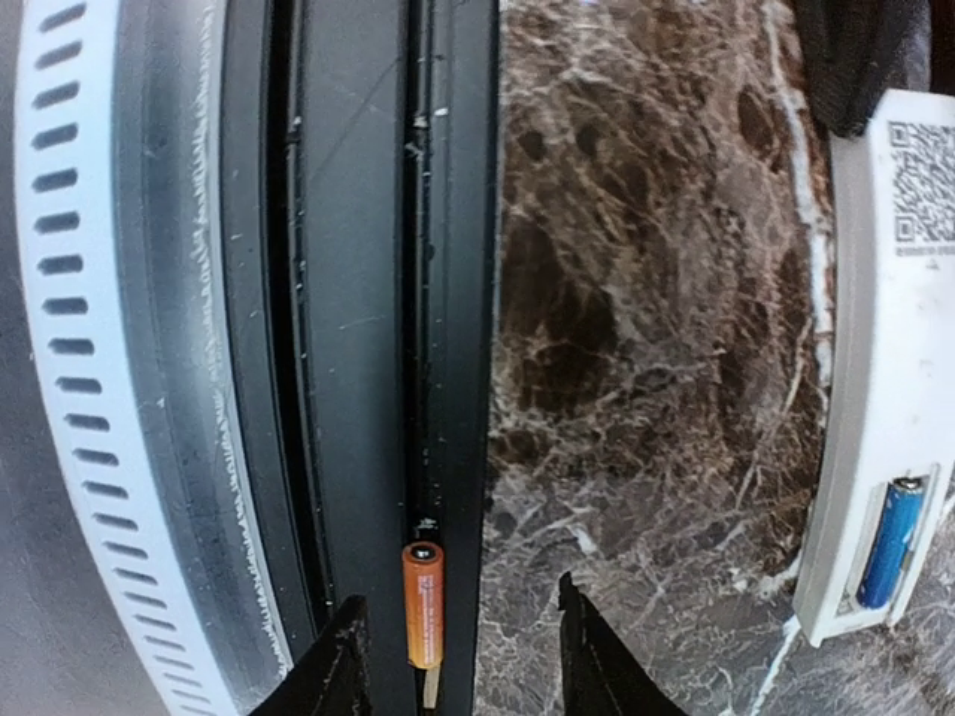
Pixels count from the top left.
If the blue battery at (893, 518) and the orange-red battery at (423, 558) traded places, would the orange-red battery at (423, 558) then be on the left or right of the blue battery at (893, 518) in the photo? Answer: right
Is the orange-red battery at (423, 558)'s pixel column index in the image lower than the blue battery at (893, 518)'s? Answer: yes
